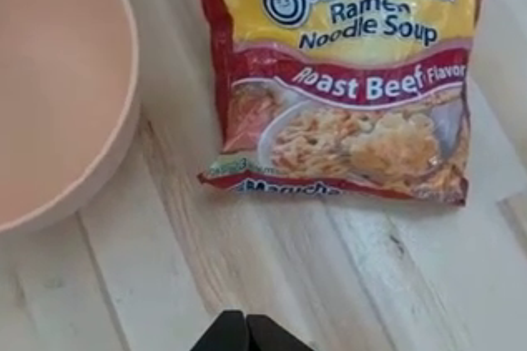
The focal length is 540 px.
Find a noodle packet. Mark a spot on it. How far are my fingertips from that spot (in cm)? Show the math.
Where the fingertips would meet: pixel (248, 335), depth ≈ 10.9 cm
Noodle packet: pixel (341, 47), depth ≈ 23.1 cm
Forward = object depth - fingertip depth = 23.1 - 10.9 = 12.2 cm
Right of the fingertips ≈ 5.2 cm
Down from the fingertips ≈ -10.3 cm
Distance = sqrt(forward^2 + right^2 + down^2) = sqrt(12.2^2 + 5.2^2 + (-10.3)^2) = 16.8 cm
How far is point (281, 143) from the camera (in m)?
0.246
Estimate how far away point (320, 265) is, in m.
0.273
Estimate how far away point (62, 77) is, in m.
0.296
